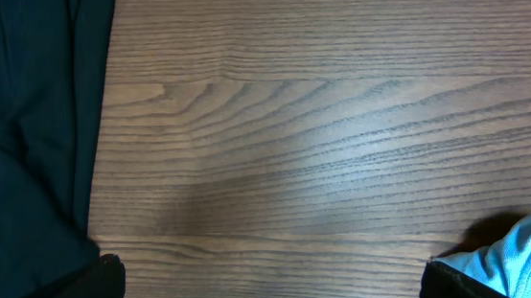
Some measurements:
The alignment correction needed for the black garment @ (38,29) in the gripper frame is nineteen centimetres to the left and six centimetres up.
